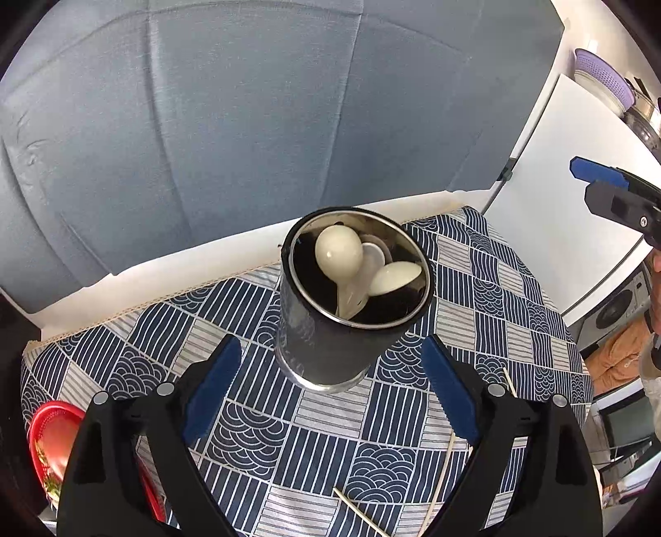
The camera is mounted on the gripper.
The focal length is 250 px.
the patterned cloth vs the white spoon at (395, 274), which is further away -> the patterned cloth
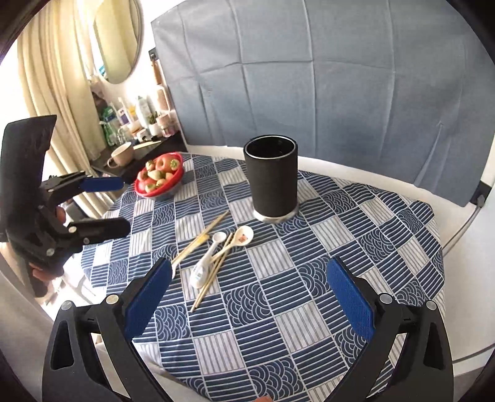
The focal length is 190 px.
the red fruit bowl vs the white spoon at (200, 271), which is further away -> the red fruit bowl
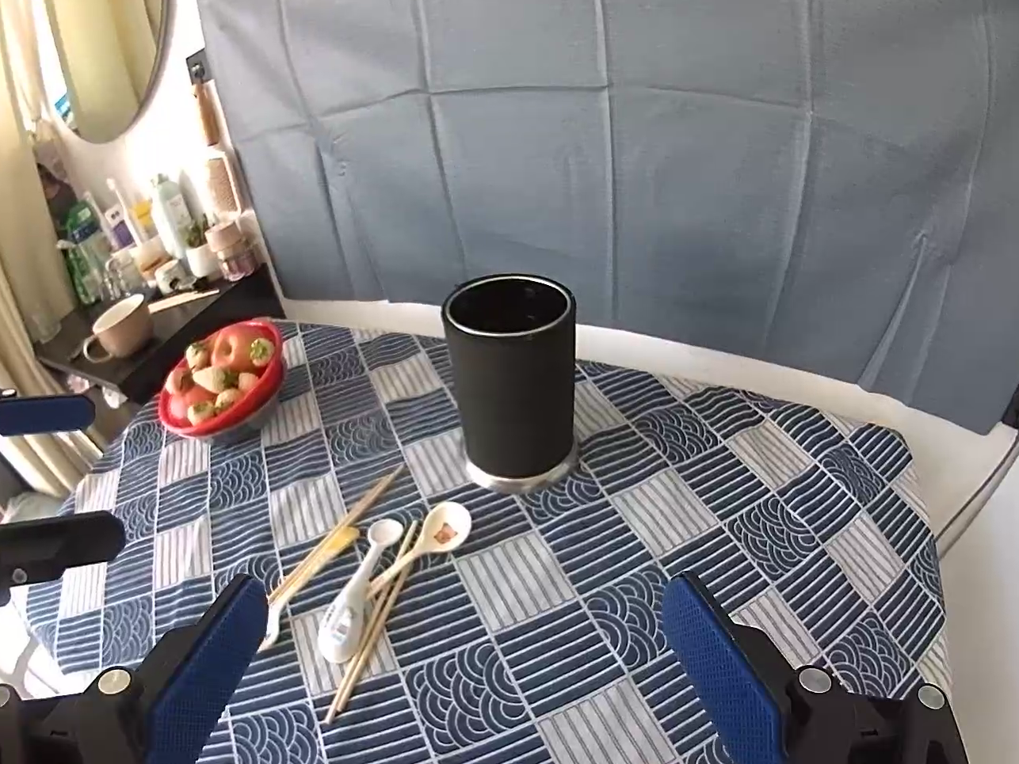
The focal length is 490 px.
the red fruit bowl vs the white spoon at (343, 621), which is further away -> the red fruit bowl
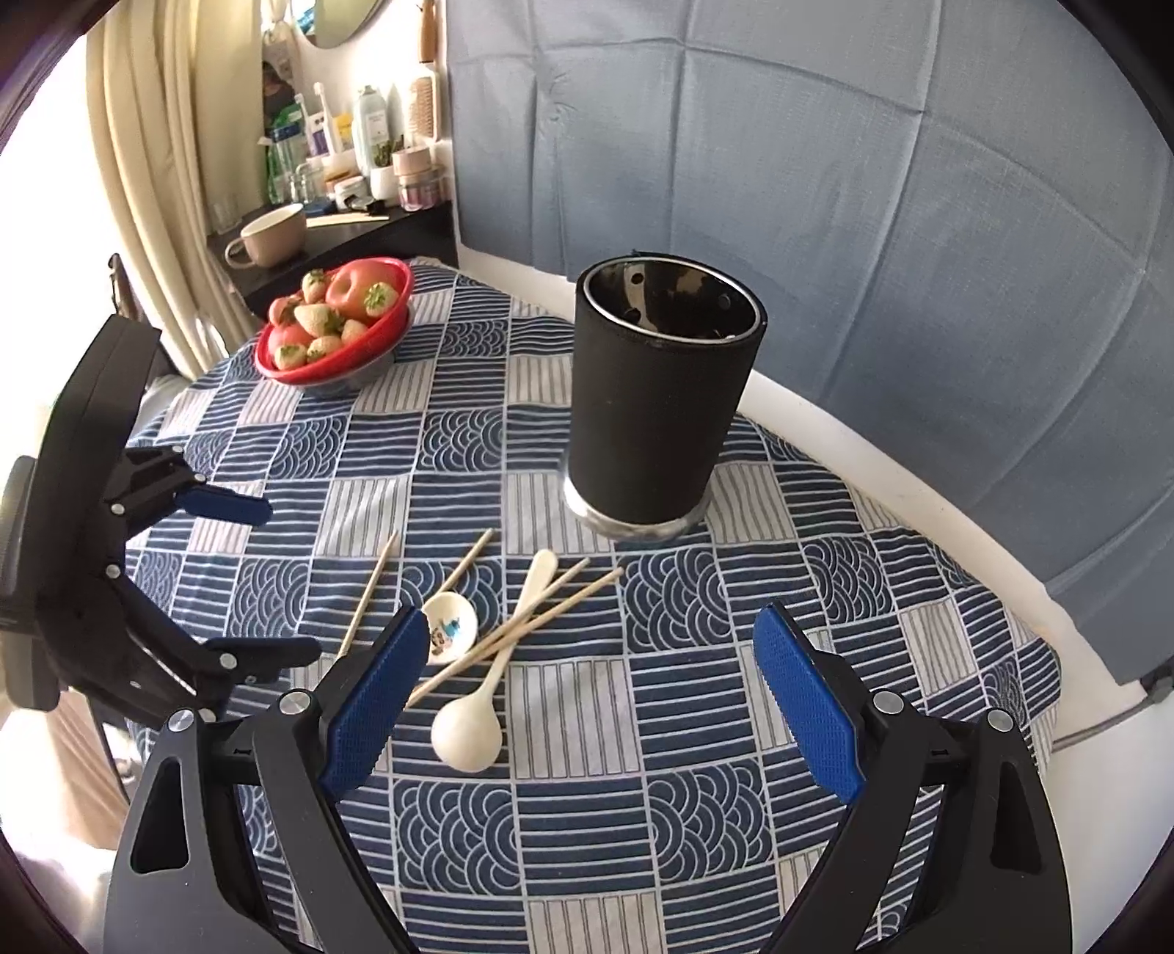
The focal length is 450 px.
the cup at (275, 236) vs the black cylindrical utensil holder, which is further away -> the cup
